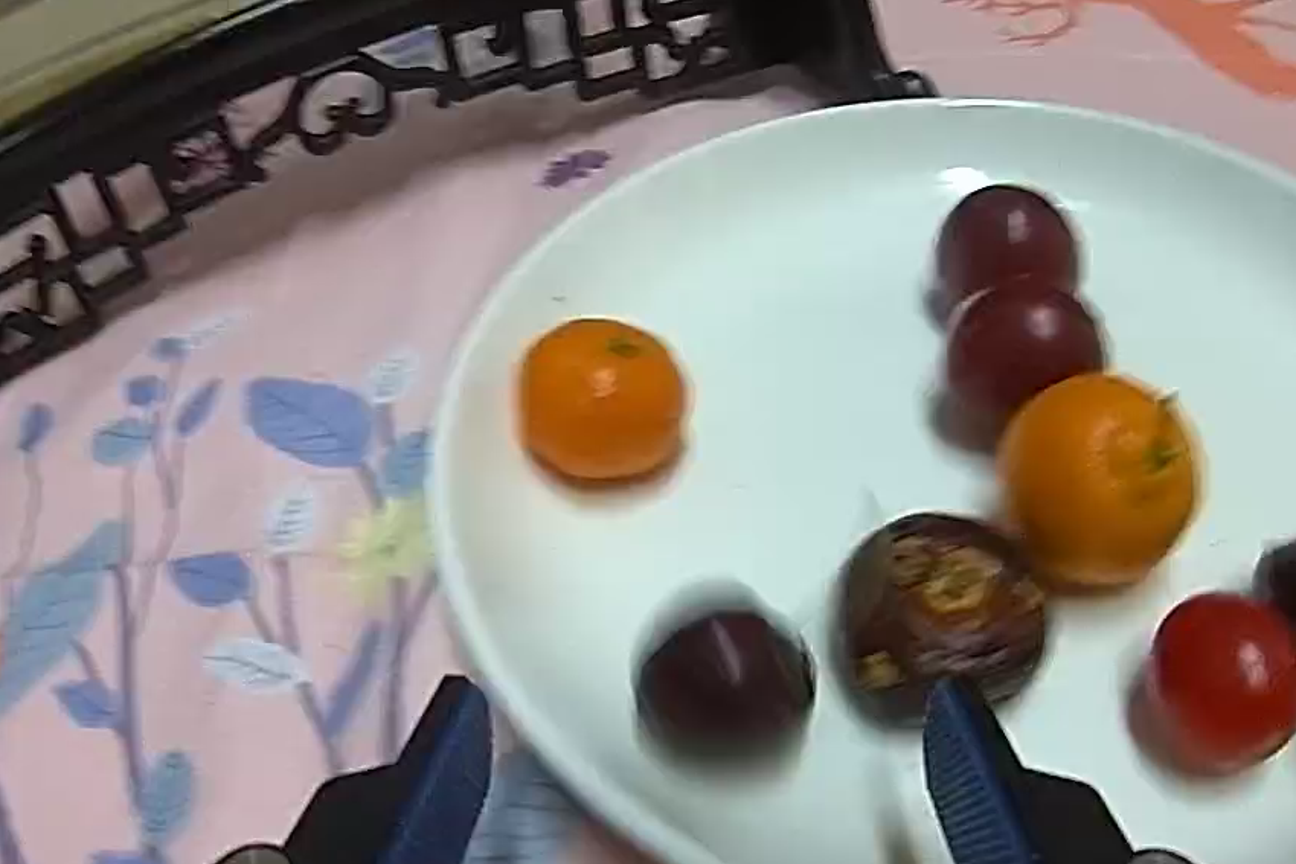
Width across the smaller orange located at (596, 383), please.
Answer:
3.6 centimetres
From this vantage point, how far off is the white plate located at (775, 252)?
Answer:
26.3 centimetres
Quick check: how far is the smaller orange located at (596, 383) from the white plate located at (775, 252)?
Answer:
9.0 centimetres
